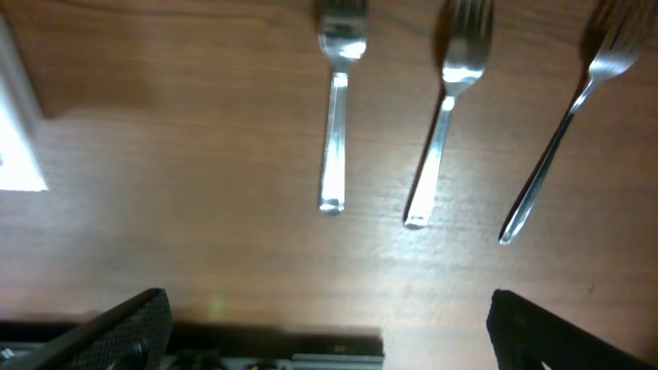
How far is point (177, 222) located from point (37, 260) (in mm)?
151

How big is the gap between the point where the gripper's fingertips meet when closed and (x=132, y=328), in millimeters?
48

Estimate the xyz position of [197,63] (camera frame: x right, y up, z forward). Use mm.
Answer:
(-85, 80, 221)

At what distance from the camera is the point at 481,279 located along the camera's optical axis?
32.3cm

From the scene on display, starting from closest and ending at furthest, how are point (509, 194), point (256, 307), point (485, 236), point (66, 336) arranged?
1. point (66, 336)
2. point (509, 194)
3. point (485, 236)
4. point (256, 307)

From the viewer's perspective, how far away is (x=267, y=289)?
1.082 ft

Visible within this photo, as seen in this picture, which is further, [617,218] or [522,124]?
[617,218]

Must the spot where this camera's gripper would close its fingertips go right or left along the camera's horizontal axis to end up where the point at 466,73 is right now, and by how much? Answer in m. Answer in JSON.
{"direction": "right", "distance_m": 0.089}

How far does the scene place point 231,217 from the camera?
0.935 feet

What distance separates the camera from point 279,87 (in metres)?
0.228

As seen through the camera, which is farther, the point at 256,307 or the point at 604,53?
the point at 256,307

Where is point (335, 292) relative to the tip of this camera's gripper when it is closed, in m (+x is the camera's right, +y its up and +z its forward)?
(0.010, -0.073, 0.237)

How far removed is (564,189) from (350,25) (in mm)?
218

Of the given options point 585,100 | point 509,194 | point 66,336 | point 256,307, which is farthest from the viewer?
point 256,307

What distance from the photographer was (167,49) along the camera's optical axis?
0.709 feet

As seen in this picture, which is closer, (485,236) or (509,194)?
(509,194)

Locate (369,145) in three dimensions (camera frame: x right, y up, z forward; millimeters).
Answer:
(33, 29, 250)

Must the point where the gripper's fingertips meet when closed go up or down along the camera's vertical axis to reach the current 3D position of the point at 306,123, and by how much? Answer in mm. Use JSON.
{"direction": "up", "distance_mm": 78}

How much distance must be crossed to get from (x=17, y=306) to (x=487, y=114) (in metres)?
0.484

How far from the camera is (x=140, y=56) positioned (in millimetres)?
218

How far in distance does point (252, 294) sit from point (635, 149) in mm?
349

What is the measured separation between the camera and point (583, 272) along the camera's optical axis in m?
0.319

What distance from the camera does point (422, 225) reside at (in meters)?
0.288

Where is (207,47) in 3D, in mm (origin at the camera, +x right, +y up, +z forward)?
(-77, 88, 216)

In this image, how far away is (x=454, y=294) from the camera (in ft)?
1.096

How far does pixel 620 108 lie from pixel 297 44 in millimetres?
232

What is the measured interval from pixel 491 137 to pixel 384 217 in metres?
0.104
